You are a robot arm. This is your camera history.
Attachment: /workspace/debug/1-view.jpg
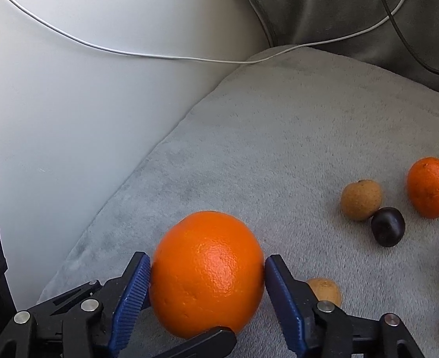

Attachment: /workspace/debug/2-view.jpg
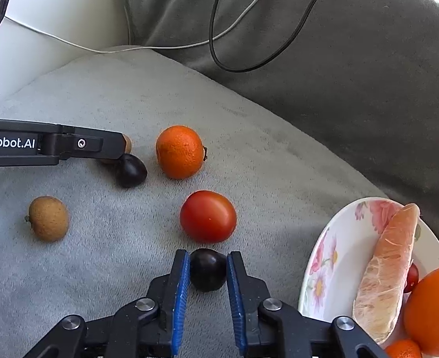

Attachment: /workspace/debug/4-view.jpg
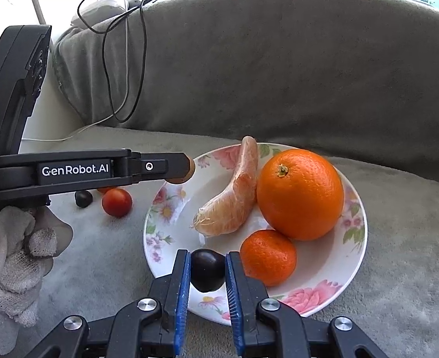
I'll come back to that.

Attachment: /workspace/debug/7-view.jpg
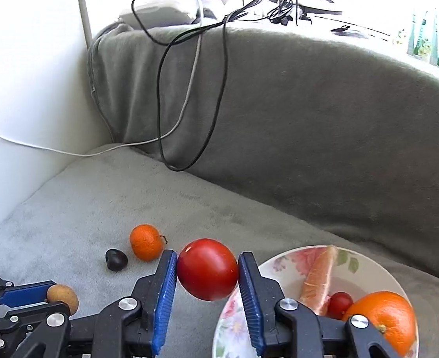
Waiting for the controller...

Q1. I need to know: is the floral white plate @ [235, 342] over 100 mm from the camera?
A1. Yes

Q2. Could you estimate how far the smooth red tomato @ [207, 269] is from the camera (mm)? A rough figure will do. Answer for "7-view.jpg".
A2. Somewhere near 107 mm.

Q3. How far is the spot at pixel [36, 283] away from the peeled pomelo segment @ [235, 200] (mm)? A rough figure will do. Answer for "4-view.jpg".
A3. Close to 159 mm.

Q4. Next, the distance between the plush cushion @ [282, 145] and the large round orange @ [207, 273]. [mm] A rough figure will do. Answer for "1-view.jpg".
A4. Close to 126 mm.

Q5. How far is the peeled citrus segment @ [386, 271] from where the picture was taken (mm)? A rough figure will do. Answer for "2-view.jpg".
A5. The camera is 122 mm from the peeled citrus segment @ [386, 271].

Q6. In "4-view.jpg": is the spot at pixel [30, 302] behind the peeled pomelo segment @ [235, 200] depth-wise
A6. No

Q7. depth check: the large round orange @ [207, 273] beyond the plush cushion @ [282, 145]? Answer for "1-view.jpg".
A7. No

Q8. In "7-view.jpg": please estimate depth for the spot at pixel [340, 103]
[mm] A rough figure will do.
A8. I'd estimate 193 mm.

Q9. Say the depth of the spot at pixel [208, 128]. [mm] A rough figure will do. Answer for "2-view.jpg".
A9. Its depth is about 210 mm.

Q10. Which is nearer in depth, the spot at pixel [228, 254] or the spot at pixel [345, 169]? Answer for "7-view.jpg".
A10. Closer: the spot at pixel [228, 254]

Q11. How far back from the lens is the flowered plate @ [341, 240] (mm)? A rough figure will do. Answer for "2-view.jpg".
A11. Roughly 135 mm from the viewpoint.

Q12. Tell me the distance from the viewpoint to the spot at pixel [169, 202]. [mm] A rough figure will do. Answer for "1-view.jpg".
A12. I'd say 208 mm.

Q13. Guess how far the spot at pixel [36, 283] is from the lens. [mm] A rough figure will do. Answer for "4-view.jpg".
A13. About 109 mm.

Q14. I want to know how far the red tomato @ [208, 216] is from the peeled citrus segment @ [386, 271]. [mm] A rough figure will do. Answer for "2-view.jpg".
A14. Looks like 122 mm.

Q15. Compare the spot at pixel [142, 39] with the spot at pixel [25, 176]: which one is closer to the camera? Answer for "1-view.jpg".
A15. Pretty sure it's the spot at pixel [25, 176].

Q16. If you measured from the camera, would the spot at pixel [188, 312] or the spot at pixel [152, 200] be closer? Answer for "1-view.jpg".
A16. The spot at pixel [188, 312], by the look of it.

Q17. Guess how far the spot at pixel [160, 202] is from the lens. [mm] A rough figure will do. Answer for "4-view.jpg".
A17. Roughly 210 mm.

